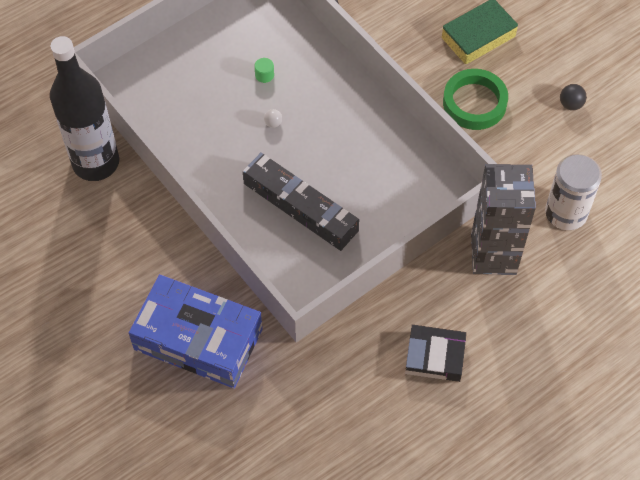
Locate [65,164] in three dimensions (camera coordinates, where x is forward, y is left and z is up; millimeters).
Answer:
(2055, 403, 120)

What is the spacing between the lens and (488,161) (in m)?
1.967

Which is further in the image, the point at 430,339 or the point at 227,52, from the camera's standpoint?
the point at 227,52

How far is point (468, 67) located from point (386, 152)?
218 millimetres

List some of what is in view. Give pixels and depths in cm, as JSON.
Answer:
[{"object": "box", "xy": [301, 201], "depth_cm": 197.2}]

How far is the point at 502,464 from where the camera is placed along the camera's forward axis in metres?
1.816

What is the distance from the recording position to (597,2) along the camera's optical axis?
2206 mm

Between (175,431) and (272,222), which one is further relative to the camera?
(272,222)

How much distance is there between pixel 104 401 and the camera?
73.37 inches

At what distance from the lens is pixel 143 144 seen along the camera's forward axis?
199.4 centimetres

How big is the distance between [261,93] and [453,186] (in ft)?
1.155

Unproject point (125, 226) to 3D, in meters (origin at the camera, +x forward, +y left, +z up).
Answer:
(2.001, 0.300, 0.021)

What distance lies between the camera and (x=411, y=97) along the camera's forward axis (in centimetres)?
205.8

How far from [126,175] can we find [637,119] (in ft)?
2.701

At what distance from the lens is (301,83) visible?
212.4 cm

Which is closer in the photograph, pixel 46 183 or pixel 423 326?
pixel 423 326

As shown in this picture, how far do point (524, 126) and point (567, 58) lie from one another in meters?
0.157

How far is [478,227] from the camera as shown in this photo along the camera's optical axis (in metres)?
1.891
